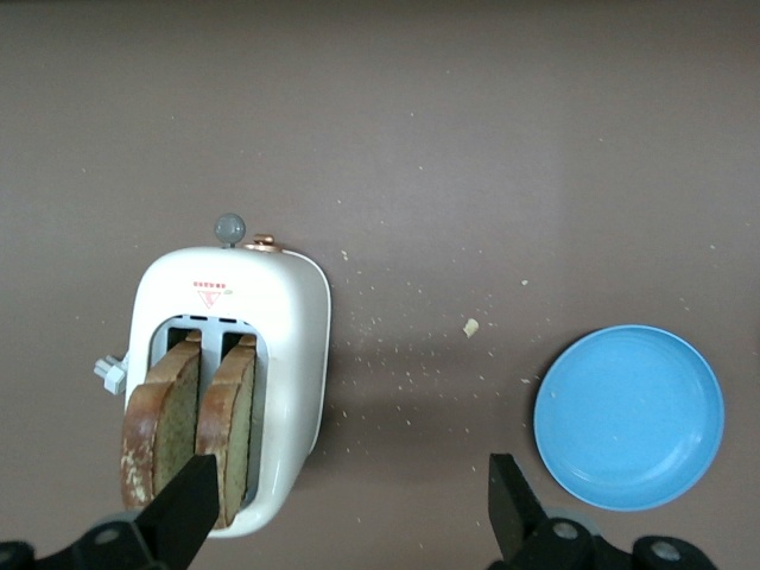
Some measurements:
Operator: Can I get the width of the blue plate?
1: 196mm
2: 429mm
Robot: 1: 196mm
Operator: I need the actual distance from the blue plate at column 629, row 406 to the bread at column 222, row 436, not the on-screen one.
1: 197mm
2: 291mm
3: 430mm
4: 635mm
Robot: 3: 430mm
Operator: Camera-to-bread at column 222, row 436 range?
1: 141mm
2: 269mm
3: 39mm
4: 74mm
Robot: 2: 269mm
